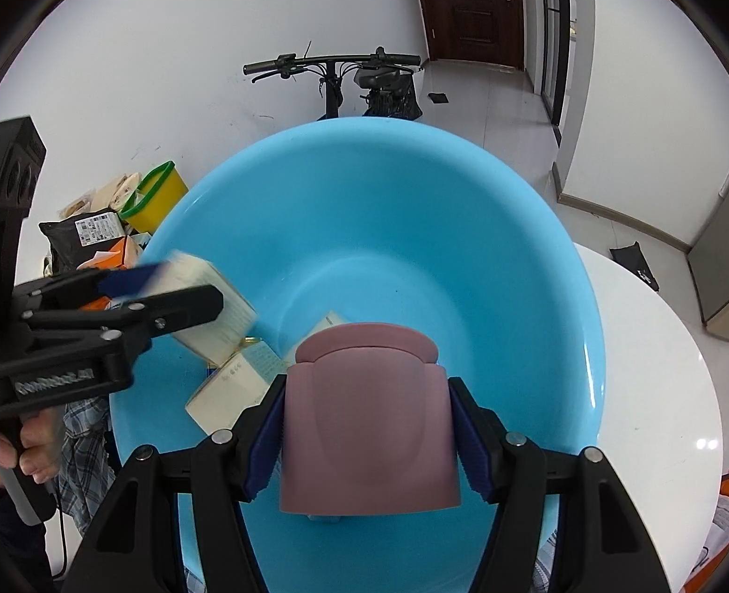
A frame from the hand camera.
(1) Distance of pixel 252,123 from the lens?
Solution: 36.1 inches
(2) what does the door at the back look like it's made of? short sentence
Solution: It looks like dark brown wood.
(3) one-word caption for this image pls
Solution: Gripper
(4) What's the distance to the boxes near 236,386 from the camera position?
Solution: 5.9 inches
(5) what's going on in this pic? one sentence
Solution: A black gripper holds a pinkish container over a big blue basin with white boxes in it, while a second gripper at the left holds another box.
